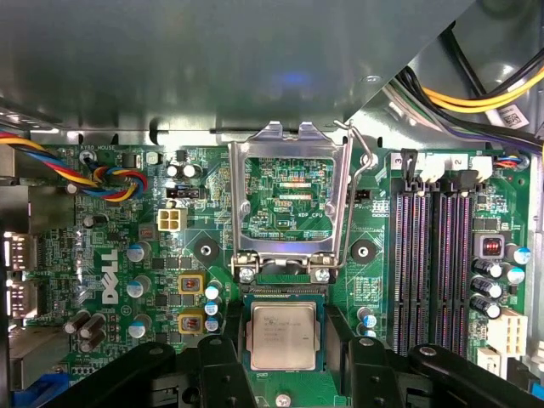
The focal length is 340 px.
the flat silver-grey square cpu at (282, 334) camera depth ... 15.6 cm
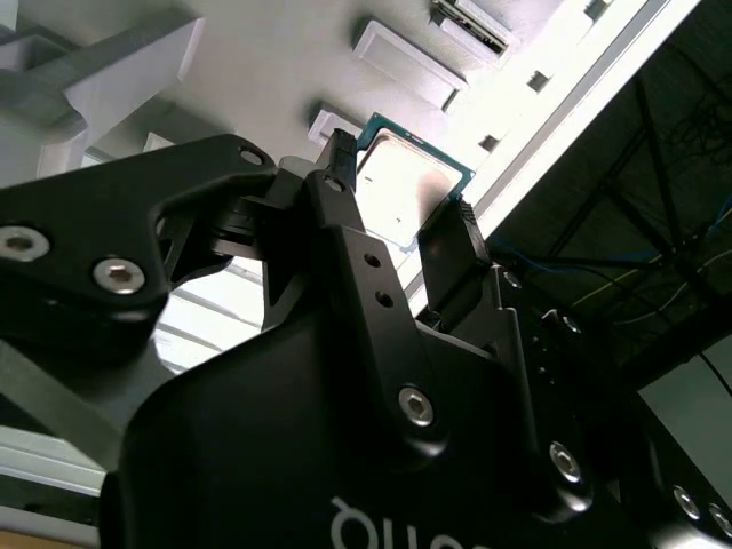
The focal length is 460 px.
the cpu at (406, 184) camera depth ... 15.1 cm
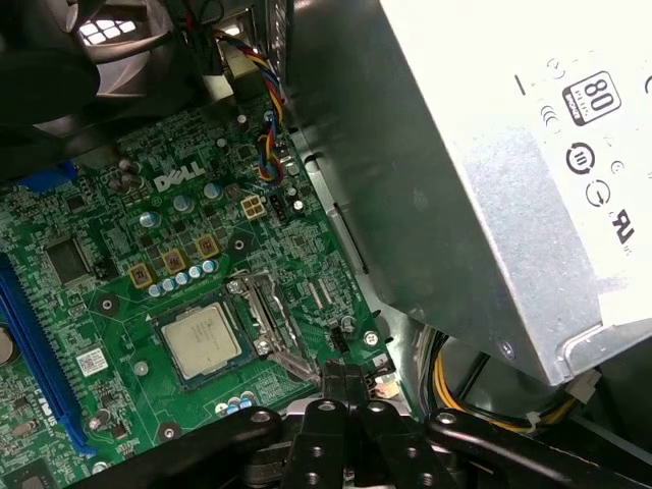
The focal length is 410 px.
the spot at (291, 217) camera depth ... 22.1 cm
